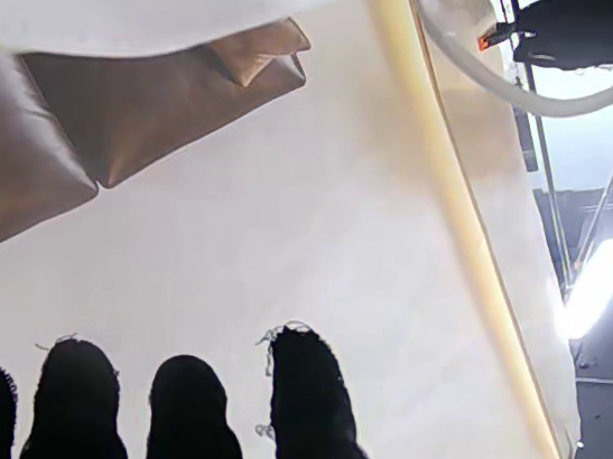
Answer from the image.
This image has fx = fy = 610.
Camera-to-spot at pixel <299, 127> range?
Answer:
89.0 cm
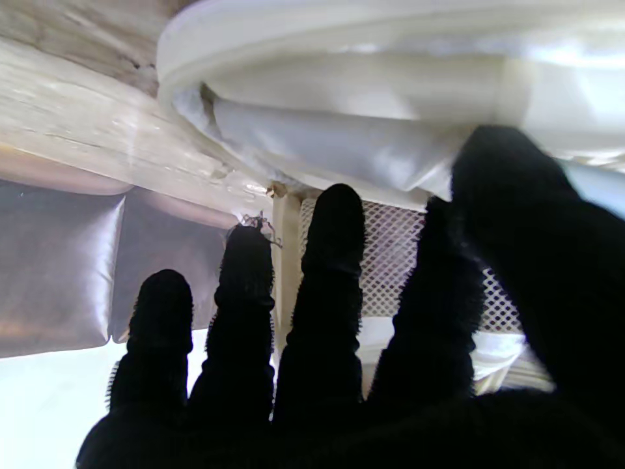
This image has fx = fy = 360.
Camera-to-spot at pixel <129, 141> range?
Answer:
22.4 cm
